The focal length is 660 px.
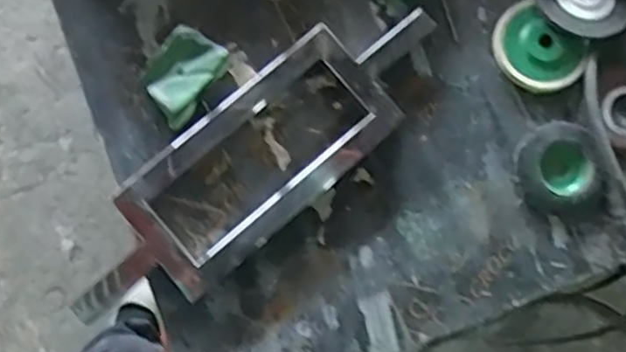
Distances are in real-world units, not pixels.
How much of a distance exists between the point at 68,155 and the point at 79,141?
1.58 inches

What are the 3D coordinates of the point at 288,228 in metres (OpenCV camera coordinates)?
(-0.025, 0.052, 0.654)

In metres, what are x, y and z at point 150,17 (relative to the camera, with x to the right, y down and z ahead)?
(-0.168, -0.165, 0.678)

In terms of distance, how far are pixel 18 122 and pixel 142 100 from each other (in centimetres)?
91.0

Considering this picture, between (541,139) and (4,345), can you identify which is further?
(4,345)

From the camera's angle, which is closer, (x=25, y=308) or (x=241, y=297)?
(x=241, y=297)

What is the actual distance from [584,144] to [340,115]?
0.24 m

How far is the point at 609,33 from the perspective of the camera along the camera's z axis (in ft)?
2.23

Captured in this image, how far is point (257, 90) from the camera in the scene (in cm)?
65.9

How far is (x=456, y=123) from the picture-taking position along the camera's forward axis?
2.239 ft

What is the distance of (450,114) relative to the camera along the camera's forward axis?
68.4 cm

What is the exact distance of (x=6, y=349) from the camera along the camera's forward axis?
4.368 feet

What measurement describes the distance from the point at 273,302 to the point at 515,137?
298mm

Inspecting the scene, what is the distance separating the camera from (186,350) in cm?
63.8

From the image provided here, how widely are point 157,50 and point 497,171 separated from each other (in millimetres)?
364

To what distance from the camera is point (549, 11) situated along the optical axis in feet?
2.23

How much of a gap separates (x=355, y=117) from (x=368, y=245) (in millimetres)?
128

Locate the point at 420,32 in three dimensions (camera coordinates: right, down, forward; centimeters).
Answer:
(10.9, -14.6, 67.6)

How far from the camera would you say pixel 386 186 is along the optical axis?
66.9cm

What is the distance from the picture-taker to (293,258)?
65.2 cm

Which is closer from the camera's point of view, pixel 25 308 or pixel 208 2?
pixel 208 2
